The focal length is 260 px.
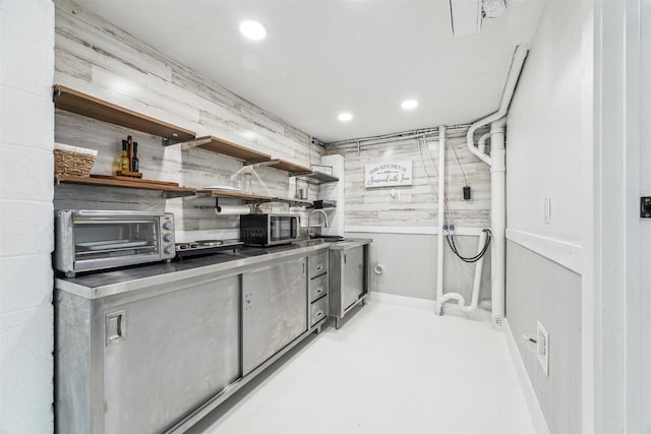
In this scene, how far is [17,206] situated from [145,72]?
1.17m

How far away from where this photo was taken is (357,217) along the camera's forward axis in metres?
3.89

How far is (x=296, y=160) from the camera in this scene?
3.40 m

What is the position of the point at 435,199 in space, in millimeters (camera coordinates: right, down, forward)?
(1415, -222, 3371)

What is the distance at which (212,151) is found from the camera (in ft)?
7.50

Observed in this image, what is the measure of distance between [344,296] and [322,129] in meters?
2.11

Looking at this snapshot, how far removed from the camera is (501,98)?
252 centimetres

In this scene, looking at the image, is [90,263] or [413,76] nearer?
[90,263]

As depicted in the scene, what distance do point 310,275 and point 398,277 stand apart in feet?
5.24

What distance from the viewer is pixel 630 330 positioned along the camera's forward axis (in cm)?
79

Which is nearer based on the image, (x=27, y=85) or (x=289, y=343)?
(x=27, y=85)

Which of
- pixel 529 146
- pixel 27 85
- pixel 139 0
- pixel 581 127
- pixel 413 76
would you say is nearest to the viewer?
pixel 581 127

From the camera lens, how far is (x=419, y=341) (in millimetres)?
2562

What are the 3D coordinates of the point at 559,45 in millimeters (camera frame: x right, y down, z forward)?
(1067, -783, 1197)

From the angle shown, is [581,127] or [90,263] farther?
[90,263]

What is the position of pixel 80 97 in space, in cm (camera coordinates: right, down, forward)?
(-119, -58, 128)

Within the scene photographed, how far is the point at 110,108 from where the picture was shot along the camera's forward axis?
1.41 metres

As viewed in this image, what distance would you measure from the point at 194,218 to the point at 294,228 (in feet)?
3.15

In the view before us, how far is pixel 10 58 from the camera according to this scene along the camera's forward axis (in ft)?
3.62

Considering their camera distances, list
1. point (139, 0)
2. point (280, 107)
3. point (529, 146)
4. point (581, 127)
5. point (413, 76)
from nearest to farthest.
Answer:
point (581, 127) → point (139, 0) → point (529, 146) → point (413, 76) → point (280, 107)

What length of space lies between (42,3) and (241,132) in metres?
1.45

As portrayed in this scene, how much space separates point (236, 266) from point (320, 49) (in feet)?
5.21

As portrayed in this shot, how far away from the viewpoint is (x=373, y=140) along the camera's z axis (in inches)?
147
